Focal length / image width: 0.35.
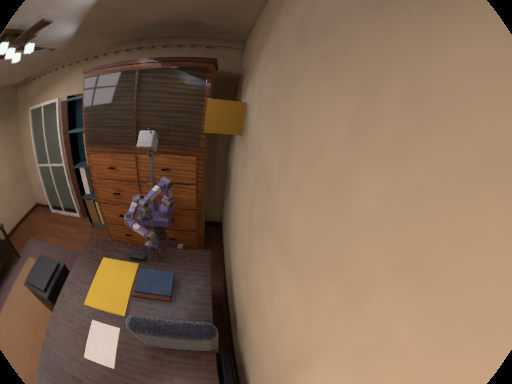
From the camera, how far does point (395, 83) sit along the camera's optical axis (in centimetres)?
14.8

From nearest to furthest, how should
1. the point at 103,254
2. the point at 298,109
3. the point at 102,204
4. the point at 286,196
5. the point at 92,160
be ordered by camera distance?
the point at 298,109, the point at 286,196, the point at 103,254, the point at 92,160, the point at 102,204

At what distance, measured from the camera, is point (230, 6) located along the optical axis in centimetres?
91.0

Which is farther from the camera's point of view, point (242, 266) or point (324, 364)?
point (242, 266)

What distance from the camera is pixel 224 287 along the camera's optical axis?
211.7cm

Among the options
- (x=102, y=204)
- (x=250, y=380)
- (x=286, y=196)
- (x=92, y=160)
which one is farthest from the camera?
(x=102, y=204)

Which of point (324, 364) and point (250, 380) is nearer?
point (324, 364)

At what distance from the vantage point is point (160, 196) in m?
1.969

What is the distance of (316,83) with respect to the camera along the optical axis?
0.334 m

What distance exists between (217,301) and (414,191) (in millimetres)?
2317

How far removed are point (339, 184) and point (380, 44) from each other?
0.234m

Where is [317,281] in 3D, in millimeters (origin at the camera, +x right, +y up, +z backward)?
(118, -171, -304)

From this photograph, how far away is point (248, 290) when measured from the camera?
0.878 metres

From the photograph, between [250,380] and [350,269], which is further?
[250,380]

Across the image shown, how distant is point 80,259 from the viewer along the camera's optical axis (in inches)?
43.40

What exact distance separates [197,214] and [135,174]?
3.044 ft

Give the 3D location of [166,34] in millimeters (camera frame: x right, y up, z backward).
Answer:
(-1126, 1981, -1461)

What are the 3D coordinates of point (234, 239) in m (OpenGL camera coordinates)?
(-0.183, -0.405, -1.501)

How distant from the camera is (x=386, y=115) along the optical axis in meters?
0.172

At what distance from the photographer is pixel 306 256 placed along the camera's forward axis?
35.7 cm

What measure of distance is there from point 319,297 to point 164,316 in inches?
50.90

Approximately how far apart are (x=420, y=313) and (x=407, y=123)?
207 mm

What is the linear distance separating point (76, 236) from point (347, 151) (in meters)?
3.864
